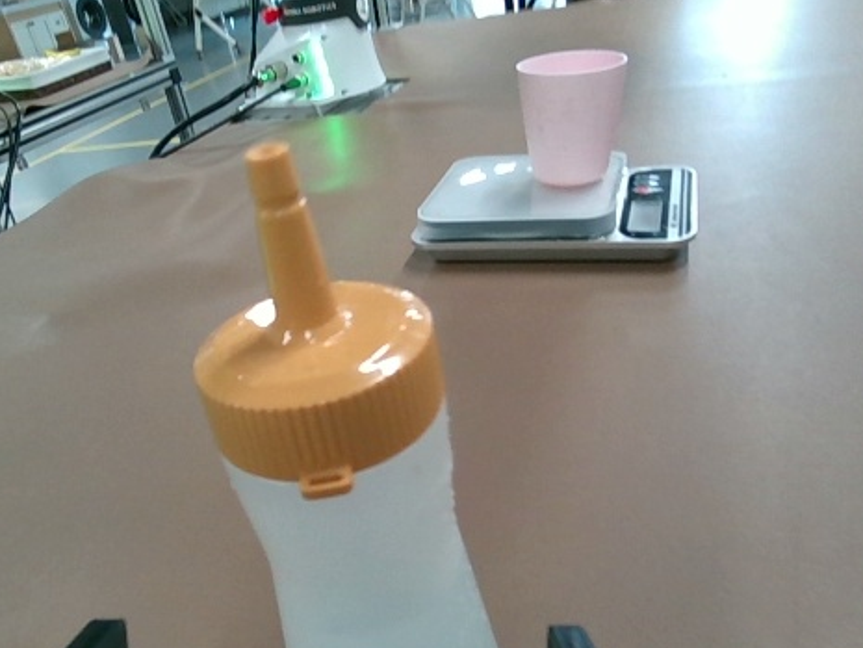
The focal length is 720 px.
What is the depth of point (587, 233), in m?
0.494
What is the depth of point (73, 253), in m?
0.703
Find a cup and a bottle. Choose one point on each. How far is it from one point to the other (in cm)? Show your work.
Cup: at (568, 88), depth ~ 48.3 cm
Bottle: at (322, 379), depth ~ 13.7 cm
Difference across the image ~ 23.7 cm
Depth difference = 48.3 - 13.7 = 34.6 cm
Straight-line distance = sqrt(difference across the image**2 + depth difference**2) = sqrt(23.7**2 + 34.6**2) = 41.9 cm
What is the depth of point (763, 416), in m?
0.346
